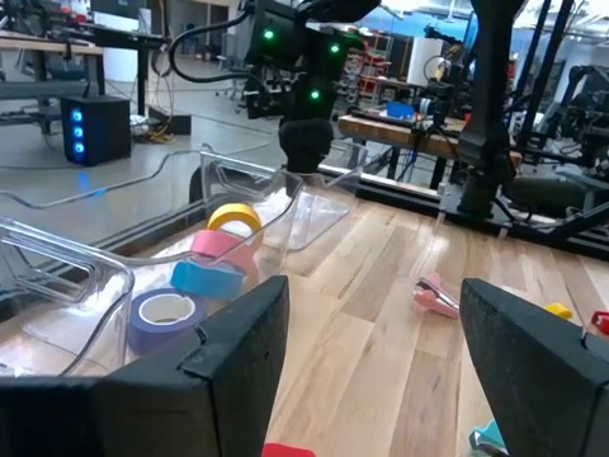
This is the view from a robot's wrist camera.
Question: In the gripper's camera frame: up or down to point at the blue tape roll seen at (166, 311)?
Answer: The answer is down.

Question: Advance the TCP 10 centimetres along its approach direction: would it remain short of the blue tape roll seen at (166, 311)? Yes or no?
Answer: Yes

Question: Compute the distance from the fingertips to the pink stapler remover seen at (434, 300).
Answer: Around 36.3 centimetres, I'd say.

